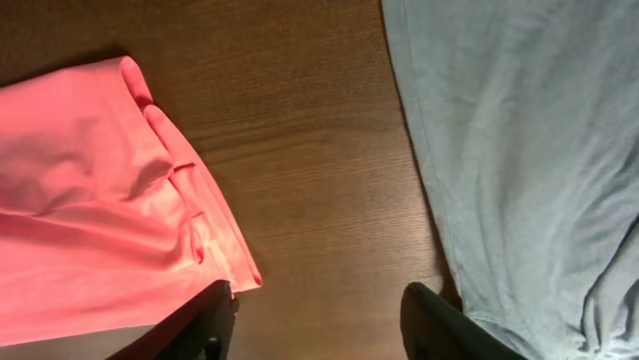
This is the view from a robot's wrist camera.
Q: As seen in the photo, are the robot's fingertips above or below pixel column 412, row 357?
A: above
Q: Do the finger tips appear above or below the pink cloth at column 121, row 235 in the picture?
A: below
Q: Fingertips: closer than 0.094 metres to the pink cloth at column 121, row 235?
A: no
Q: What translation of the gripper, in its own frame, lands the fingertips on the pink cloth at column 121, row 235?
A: 0.146 metres left; 0.066 metres down; 0.127 metres forward
